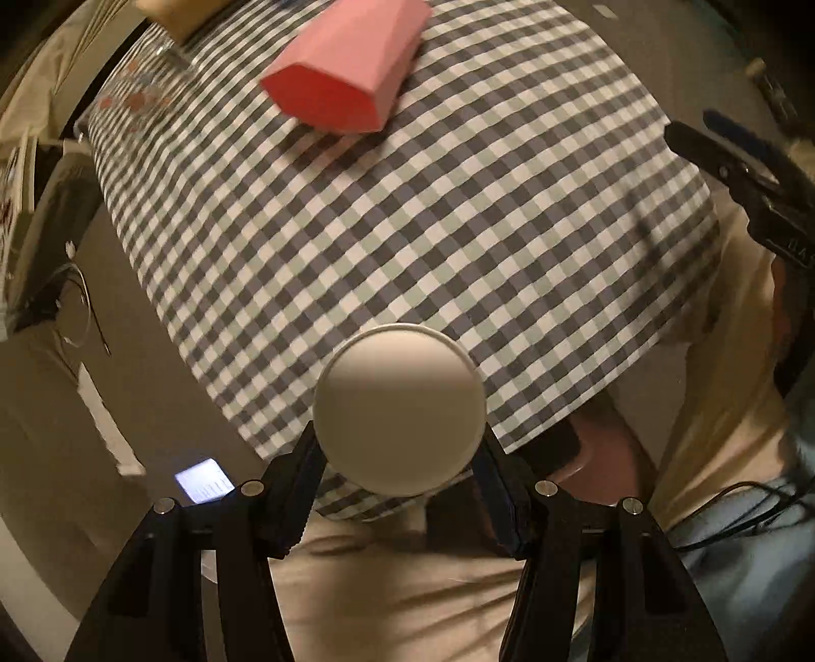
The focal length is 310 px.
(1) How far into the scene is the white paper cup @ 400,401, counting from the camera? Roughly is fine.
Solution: approx. 4 in
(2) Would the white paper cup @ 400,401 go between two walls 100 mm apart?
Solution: yes
